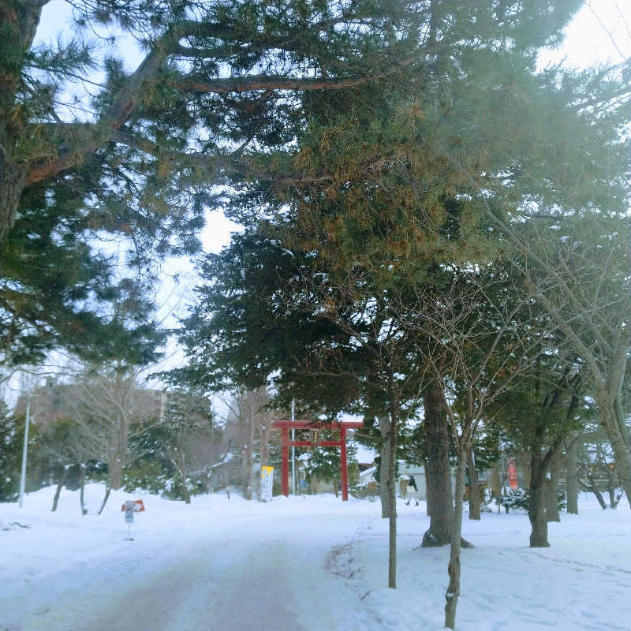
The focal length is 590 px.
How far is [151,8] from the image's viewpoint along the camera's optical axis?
663cm

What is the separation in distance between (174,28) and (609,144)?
198 inches

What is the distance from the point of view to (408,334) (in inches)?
369

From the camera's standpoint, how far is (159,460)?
121ft

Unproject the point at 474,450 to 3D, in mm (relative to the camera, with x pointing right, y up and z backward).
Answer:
(6243, -5314, -23000)

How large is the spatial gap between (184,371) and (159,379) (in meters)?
0.69

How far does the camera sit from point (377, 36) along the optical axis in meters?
6.88

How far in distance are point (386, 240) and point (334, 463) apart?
117ft

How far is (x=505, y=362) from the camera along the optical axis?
8.41m

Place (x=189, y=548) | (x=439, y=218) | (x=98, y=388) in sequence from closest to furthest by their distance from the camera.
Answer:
(x=439, y=218) < (x=189, y=548) < (x=98, y=388)

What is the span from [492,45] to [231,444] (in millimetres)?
39402

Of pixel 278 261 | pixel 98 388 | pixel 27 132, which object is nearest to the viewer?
pixel 27 132

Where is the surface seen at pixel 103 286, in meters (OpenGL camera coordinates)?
(-3.18, 0.43, -8.78)

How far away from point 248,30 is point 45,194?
133 inches

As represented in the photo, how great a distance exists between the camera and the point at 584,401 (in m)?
11.7

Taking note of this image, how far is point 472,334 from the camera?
8.69 metres

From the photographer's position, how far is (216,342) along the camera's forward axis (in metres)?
11.3

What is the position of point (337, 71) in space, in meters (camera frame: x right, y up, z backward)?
(0.27, 2.99, -7.18)

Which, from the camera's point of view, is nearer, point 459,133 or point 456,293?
point 459,133

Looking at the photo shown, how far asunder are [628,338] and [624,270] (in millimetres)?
3415

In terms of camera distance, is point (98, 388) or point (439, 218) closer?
point (439, 218)

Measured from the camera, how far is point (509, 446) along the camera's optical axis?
21422 mm

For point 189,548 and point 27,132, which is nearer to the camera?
point 27,132
